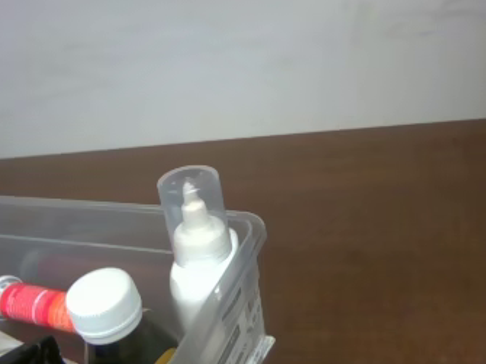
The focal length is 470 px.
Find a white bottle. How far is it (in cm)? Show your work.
Pixel: (203, 240)
Edge pixels: (173, 250), (236, 243)
Size in pixels = √((236 - 173)² + (250 - 243)²) = 63 px
True size ≈ 3.1 cm
Depth = focal length × true size / size in pixels = 470 × 3.1 / 63 = 23.1 cm
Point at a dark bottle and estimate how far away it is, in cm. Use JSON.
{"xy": [129, 347], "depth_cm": 20.7}
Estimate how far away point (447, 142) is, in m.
0.539
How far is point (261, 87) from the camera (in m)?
0.605
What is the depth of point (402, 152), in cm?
53.2
